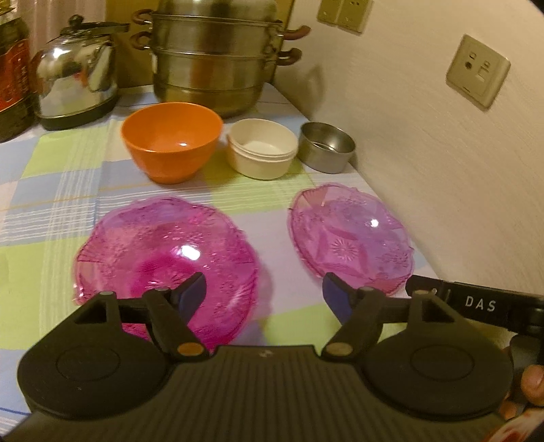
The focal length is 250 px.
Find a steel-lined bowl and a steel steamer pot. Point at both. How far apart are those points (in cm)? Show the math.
Steel-lined bowl: pixel (318, 154), depth ≈ 42.9 cm
Steel steamer pot: pixel (212, 51), depth ≈ 38.5 cm
Difference across the image ≈ 26.7 cm
Depth difference = 42.9 - 38.5 = 4.4 cm
Total distance = √(difference across the image² + depth difference²) = √(26.7² + 4.4²) = 27.1 cm
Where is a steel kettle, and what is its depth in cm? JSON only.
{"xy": [72, 74], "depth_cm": 34.1}
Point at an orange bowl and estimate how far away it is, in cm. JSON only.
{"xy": [170, 140], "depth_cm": 39.2}
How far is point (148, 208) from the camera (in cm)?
26.9
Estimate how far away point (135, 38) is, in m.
0.416
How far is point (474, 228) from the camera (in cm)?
28.3
